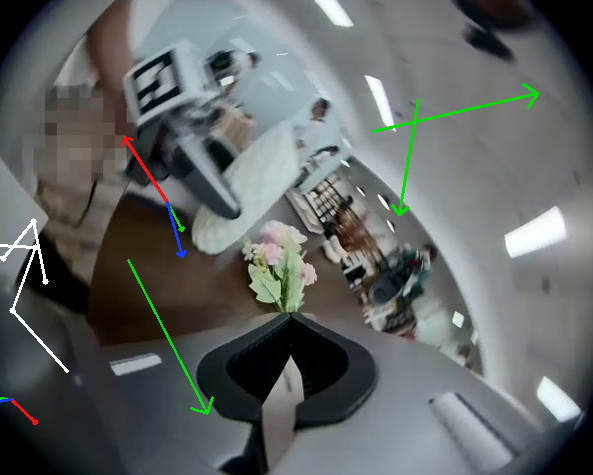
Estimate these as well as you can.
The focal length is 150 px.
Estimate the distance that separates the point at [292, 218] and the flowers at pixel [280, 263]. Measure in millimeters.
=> 362
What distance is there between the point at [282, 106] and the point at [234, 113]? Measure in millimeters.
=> 1580
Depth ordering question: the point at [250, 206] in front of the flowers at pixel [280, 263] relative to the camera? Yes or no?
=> yes
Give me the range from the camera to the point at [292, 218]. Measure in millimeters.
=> 586
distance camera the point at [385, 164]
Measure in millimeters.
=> 3501
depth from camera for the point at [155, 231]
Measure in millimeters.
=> 154
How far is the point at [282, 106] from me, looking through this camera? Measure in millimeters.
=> 2579
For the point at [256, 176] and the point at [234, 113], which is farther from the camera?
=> point at [234, 113]
